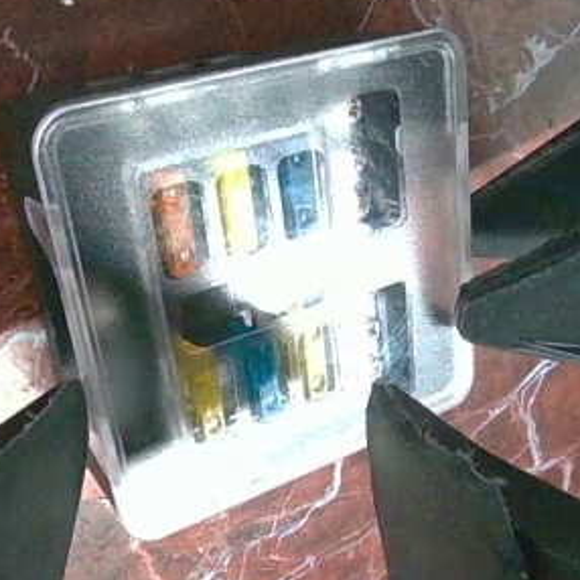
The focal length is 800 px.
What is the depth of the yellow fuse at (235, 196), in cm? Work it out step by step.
True size ≈ 1.8 cm
Endpoints: (229, 155), (245, 251)
Size in pixels = √((245 − 229)² + (251 − 155)²) = 97 px
Distance from the camera = focal length × true size / size in pixels = 800 × 1.8 / 97 = 14.8 cm
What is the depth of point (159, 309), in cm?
14.1
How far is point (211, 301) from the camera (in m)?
0.14
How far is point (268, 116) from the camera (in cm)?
14.0
